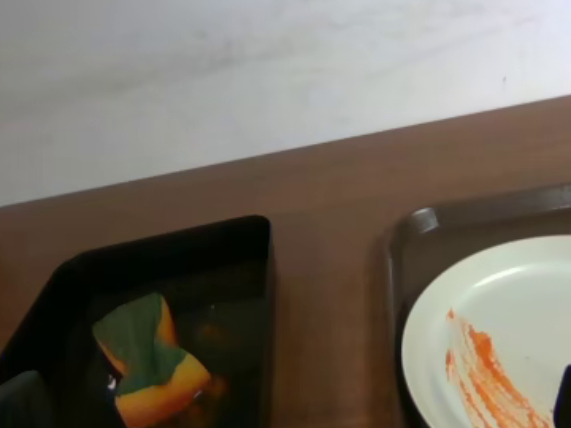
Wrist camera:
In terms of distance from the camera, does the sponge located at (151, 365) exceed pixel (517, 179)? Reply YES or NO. NO
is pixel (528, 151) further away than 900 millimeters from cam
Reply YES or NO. NO
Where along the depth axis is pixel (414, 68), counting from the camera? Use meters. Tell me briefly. From the lens, pixel (414, 68) is about 0.57 meters away.
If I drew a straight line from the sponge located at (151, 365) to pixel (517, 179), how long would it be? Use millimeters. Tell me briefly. Straight-line distance, the sponge located at (151, 365) to pixel (517, 179): 334 millimeters.
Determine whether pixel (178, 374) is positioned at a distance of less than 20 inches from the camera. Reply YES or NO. YES
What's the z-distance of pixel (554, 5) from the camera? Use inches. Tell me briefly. Seen from the camera, pixel (554, 5) lies at a depth of 21 inches.
